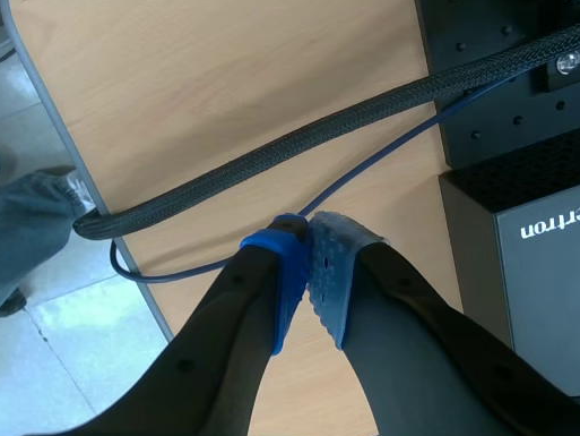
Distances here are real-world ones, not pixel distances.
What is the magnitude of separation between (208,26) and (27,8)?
10.8cm

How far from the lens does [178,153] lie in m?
0.298

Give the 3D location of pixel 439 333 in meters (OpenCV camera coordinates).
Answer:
(0.025, 0.019, 0.075)

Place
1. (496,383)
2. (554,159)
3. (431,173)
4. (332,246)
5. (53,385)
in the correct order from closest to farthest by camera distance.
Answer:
(496,383) < (332,246) < (554,159) < (431,173) < (53,385)

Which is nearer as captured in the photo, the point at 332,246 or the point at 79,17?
the point at 332,246

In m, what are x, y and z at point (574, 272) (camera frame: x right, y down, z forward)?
(0.172, 0.033, 0.276)

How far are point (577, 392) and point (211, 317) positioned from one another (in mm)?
333

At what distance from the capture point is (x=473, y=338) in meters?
0.075

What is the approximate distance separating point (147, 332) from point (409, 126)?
107.7cm

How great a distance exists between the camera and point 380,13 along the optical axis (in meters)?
0.281

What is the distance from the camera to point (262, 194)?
1.032ft

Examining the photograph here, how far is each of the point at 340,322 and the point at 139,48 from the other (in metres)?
0.232

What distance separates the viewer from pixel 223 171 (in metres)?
0.282

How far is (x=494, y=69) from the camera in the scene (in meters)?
0.262

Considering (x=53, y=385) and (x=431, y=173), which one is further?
(x=53, y=385)

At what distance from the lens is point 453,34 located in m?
0.286

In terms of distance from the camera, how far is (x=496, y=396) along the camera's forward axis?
6.2 cm

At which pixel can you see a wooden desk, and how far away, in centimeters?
(221,70), 28.2 centimeters
